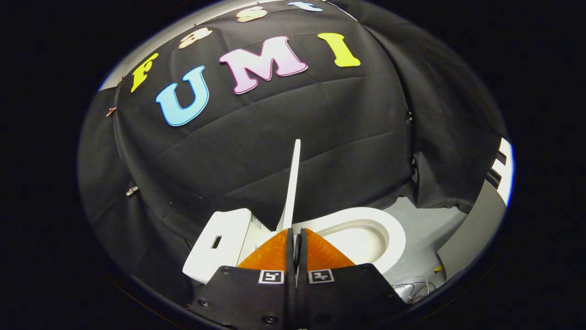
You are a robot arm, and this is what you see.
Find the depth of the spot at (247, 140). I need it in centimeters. Around 65.4 cm.
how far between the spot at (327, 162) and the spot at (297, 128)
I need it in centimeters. Around 25.0 cm.
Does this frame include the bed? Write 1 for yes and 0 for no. 0
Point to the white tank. (219, 243)
